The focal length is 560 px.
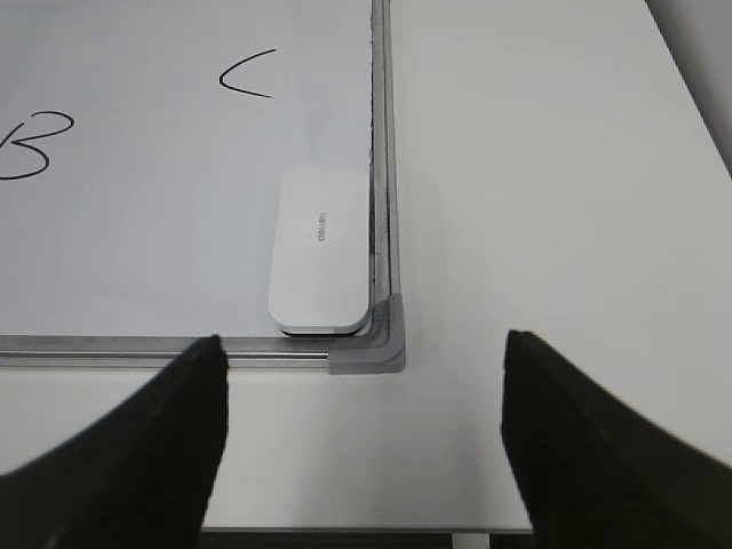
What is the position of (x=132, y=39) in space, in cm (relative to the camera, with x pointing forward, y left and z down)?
(52.6, 22.0, -20.0)

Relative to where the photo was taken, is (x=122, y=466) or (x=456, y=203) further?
(x=456, y=203)

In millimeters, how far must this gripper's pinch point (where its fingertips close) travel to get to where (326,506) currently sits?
216

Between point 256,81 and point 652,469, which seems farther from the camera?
point 256,81

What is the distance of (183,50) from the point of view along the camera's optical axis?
0.517 metres

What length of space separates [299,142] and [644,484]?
41.2 cm

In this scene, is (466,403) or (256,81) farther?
(256,81)

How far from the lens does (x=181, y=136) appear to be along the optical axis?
1.495 feet

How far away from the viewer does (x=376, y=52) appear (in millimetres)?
521

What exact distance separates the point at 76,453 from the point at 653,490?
0.074 m

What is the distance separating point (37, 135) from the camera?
45.6 cm

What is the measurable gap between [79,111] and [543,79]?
0.399 m

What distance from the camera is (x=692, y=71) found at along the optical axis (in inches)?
20.78

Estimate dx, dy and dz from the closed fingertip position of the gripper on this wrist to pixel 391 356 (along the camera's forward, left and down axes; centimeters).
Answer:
(21.6, -1.5, 3.6)

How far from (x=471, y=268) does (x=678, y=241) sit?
15.1cm

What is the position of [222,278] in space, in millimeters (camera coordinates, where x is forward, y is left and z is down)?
(380, 99, 17)

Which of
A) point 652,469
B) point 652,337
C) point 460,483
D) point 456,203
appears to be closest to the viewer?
point 652,469

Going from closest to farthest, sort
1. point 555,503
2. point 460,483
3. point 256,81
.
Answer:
point 555,503
point 460,483
point 256,81

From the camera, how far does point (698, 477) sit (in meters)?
0.069

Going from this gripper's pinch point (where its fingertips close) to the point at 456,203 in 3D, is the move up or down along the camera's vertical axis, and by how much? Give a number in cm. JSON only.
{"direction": "up", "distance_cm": 6.4}

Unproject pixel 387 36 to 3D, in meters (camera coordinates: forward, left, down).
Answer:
(0.534, -0.018, -0.207)

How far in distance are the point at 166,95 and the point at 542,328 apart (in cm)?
36.0

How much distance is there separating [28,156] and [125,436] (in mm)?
442

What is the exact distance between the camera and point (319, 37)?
529 mm

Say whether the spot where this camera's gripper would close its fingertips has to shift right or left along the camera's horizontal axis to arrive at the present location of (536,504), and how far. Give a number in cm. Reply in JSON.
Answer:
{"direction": "right", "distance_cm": 3.1}

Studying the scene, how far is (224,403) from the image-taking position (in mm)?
118

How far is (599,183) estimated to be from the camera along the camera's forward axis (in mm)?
433
